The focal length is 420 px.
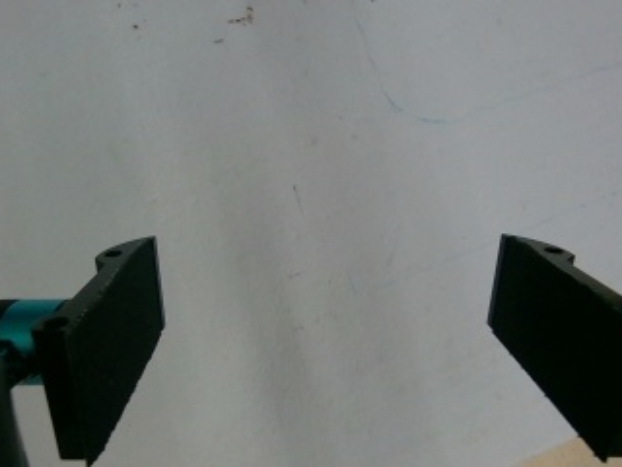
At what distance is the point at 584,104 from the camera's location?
10.12 inches

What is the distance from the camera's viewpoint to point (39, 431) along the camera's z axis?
19.1 centimetres

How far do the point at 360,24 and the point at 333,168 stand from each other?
80 millimetres

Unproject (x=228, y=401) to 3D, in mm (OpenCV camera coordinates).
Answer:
(-42, 85, 210)

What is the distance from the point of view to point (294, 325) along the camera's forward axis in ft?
0.717

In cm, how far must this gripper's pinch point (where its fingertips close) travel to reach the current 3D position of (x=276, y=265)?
10.7

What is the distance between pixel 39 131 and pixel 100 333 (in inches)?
6.76

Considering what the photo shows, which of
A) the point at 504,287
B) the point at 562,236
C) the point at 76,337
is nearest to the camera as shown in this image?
the point at 76,337

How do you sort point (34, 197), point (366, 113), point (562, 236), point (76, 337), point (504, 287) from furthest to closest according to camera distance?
point (562, 236) > point (366, 113) > point (34, 197) > point (504, 287) > point (76, 337)

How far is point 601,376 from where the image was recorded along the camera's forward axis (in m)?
0.073

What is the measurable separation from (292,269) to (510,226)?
127 millimetres

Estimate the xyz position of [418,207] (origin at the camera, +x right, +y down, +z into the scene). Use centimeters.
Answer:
(5.8, -1.4, 23.4)

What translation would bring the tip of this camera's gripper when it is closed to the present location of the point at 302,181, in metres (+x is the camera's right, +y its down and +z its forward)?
(-0.006, -0.033, 0.108)

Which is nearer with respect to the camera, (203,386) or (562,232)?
(203,386)

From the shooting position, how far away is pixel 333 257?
224mm

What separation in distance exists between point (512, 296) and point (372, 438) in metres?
0.159

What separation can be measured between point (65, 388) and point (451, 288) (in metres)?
0.211

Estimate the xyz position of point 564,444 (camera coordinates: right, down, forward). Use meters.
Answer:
(0.146, 0.122, 0.254)

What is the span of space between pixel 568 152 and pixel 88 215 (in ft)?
0.872

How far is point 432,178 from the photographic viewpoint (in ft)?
0.776

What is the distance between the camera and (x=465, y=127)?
0.791 ft

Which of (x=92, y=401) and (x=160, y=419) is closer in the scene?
(x=92, y=401)

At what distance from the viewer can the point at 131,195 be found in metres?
0.203

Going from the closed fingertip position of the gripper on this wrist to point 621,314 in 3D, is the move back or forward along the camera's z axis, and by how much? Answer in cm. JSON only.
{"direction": "back", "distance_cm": 4.3}

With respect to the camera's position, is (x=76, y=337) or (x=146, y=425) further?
(x=146, y=425)

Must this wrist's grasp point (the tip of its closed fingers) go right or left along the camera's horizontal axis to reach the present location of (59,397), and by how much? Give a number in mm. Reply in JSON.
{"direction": "left", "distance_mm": 38}

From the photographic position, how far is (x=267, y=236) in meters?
0.217
